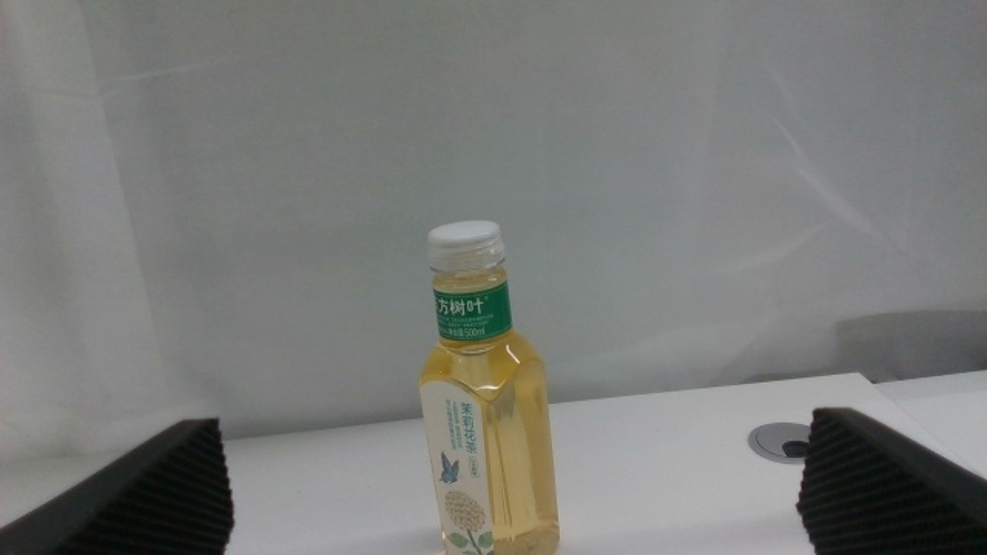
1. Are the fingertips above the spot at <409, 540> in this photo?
Yes
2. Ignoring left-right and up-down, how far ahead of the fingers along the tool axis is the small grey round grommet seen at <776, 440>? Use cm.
About 33.9 cm
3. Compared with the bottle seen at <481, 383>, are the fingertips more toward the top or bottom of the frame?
Bottom
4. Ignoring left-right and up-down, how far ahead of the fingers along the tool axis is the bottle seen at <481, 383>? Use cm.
About 21.5 cm
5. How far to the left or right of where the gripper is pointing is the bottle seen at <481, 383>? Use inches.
Left: 0.4 in
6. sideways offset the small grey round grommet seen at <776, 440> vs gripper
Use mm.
Right: 200 mm
